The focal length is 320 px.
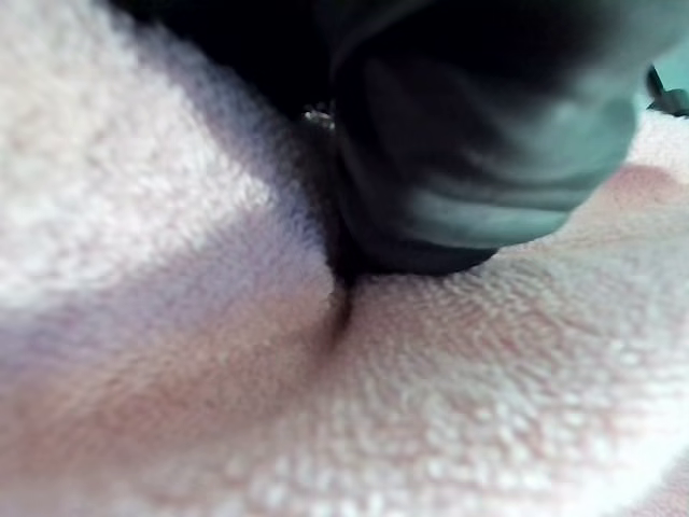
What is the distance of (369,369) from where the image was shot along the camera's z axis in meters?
0.069

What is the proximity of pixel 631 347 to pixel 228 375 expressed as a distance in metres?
0.081

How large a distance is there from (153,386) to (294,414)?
0.096 ft

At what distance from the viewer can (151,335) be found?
6.8cm

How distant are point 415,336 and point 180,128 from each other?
68 millimetres

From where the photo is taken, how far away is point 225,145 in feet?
0.249

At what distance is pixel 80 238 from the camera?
6.1cm

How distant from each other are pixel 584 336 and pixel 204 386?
0.255 feet

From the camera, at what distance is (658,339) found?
6.1 cm

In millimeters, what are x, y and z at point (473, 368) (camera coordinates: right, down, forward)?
(24, 20, 64)

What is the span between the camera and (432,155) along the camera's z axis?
0.205 feet

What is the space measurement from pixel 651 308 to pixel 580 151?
3.6cm

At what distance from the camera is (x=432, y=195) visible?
0.218 feet

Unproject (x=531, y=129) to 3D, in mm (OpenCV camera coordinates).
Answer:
(30, -24, 55)

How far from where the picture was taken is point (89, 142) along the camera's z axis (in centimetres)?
6.1

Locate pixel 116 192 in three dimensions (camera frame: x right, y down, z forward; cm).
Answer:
(-4.7, -1.5, 6.4)

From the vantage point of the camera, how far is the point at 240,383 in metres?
0.071
